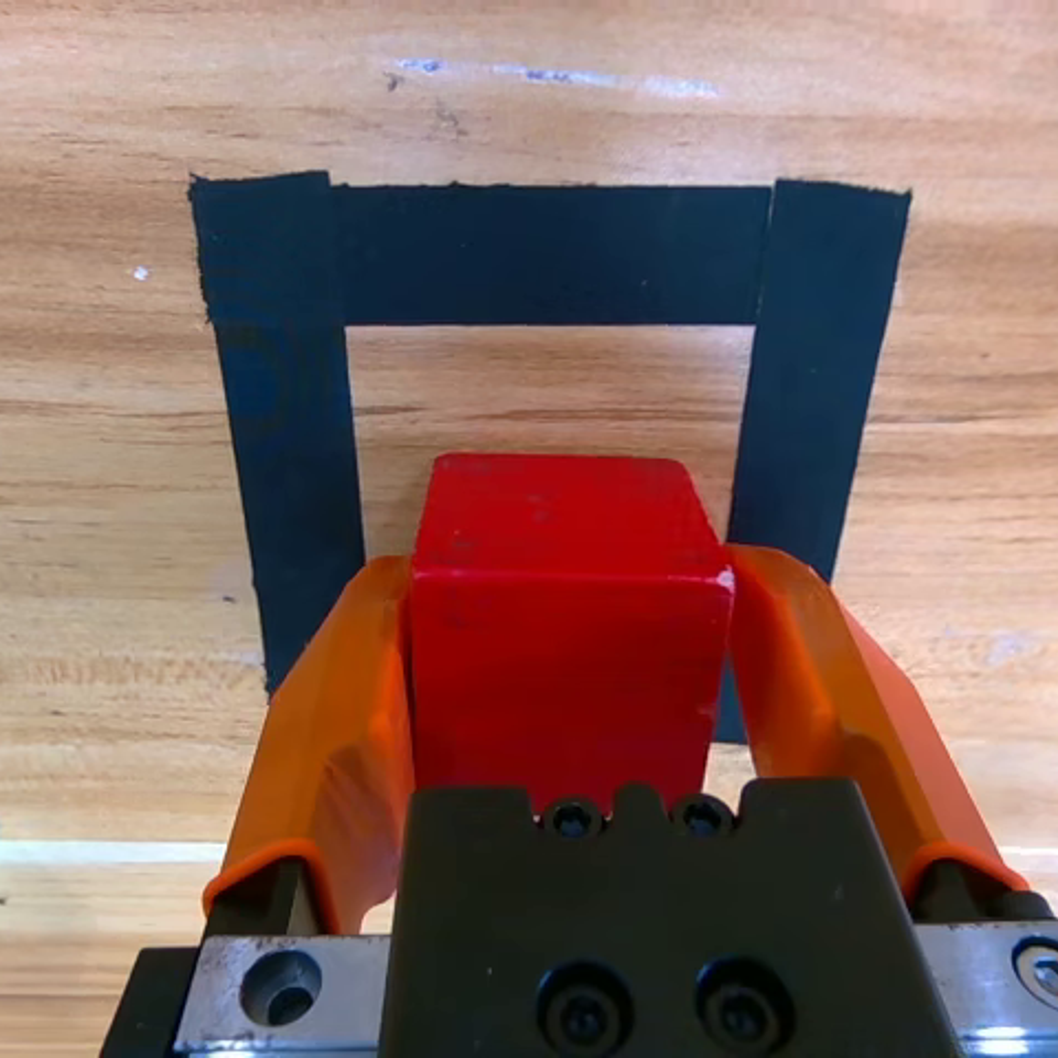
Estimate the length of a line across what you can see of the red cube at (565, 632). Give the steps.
True size ≈ 4.0 cm
Edges: (406, 626), (728, 640)
Apparent size = √((728 − 406)² + (640 − 626)²) = 322 px
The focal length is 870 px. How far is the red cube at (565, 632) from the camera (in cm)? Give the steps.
Distance = focal length × true size ÷ apparent size = 870 × 4.0 ÷ 322 = 10.8 cm
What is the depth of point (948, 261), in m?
0.13
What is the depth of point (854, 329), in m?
0.13
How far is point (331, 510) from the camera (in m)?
0.15
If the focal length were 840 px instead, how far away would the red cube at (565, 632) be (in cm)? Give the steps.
Distance = focal length × true size ÷ apparent size = 840 × 4.0 ÷ 322 = 10.4 cm
